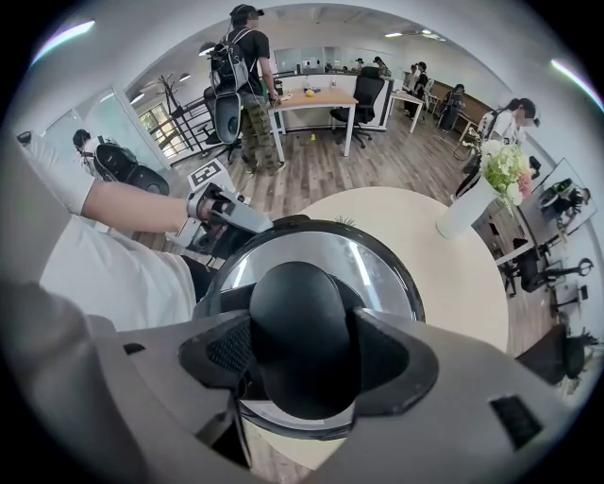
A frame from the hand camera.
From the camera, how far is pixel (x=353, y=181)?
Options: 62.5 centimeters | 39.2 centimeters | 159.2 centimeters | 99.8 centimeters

159.2 centimeters

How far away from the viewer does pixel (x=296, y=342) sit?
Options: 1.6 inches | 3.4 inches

3.4 inches

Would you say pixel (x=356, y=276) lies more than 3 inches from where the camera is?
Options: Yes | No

Yes

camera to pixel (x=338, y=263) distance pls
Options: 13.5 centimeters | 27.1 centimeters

13.5 centimeters

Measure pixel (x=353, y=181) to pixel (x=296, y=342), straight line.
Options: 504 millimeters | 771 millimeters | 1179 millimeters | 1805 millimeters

1805 millimeters

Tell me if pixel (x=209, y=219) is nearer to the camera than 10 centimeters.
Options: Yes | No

No

